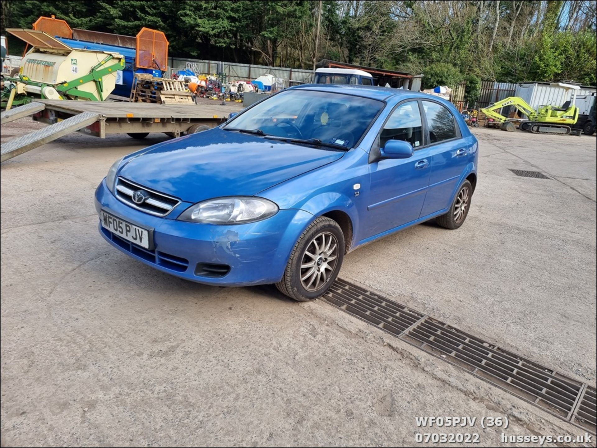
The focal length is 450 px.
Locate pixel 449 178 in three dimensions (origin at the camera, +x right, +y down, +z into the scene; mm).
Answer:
(1677, -500, 4941)

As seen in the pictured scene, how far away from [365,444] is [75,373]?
62.2 inches

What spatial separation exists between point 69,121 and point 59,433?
19.6ft

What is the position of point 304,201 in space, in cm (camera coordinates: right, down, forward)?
(4, -16, 314)

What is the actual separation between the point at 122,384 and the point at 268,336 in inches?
37.0

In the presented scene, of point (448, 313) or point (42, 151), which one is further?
point (42, 151)

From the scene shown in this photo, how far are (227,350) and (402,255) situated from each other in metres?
2.45

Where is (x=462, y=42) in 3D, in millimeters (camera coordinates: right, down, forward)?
(11481, -12734, 31250)

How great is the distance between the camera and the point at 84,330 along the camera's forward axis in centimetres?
280

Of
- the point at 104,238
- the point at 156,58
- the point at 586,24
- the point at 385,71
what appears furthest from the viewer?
the point at 586,24

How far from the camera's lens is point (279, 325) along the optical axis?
10.2 ft

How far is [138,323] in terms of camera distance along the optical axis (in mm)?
2939

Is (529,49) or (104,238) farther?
(529,49)

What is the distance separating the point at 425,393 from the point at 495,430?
0.39m

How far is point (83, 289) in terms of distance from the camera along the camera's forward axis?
10.7 feet

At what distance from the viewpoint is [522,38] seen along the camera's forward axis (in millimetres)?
31859

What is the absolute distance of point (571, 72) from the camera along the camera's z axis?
29.0 m

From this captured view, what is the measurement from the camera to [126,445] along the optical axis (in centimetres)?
201

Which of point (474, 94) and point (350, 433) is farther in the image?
point (474, 94)

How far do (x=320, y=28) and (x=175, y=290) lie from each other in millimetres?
37629

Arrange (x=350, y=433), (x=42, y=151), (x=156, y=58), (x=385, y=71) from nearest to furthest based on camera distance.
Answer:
(x=350, y=433), (x=42, y=151), (x=156, y=58), (x=385, y=71)

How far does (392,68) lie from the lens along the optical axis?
107 feet

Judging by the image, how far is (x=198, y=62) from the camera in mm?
32656
